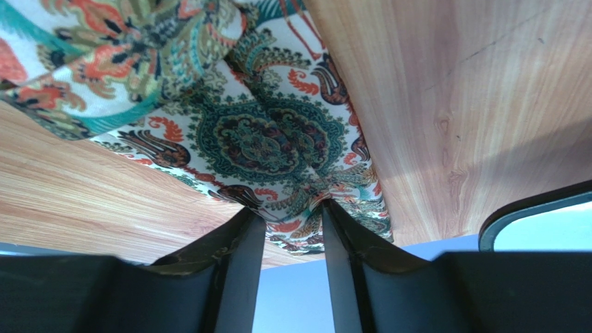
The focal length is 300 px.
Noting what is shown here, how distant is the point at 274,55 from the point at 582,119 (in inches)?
4.38

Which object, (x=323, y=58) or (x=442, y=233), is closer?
(x=323, y=58)

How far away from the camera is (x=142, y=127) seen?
8.0cm

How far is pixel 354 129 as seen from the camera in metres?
0.094

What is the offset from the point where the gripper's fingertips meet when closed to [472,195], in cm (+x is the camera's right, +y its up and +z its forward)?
(10.4, 0.0, 1.9)

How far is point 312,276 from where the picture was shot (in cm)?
32.9

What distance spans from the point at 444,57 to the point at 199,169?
0.255ft

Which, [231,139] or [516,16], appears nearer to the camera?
[516,16]

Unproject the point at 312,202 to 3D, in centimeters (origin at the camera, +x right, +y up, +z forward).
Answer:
(0.9, -1.5, 12.5)

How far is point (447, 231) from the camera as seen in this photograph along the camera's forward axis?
0.240 m

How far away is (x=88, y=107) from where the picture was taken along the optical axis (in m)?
0.068

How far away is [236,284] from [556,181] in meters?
0.172

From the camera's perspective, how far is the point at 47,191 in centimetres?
12.7

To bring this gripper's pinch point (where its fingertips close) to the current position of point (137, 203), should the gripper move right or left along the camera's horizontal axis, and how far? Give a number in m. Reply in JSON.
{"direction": "left", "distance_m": 0.076}

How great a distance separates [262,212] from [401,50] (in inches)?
3.09

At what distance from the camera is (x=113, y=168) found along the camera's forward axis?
11.3cm

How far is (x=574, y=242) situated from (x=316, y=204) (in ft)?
0.370

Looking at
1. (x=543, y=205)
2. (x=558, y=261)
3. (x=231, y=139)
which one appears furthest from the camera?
(x=543, y=205)

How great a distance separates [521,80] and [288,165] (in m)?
0.072

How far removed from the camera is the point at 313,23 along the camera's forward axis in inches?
2.44

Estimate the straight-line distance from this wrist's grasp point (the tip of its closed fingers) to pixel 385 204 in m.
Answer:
0.058

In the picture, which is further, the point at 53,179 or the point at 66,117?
the point at 53,179

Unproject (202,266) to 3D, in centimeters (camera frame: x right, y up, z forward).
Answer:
(-1.9, -2.1, 6.2)

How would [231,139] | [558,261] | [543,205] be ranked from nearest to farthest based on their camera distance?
[558,261] < [231,139] < [543,205]

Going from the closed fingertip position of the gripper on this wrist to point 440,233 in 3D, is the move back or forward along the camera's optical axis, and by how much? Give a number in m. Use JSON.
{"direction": "forward", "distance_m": 0.100}

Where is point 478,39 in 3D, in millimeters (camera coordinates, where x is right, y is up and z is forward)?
(44, 30, 69)

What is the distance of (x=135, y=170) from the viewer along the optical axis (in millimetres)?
115
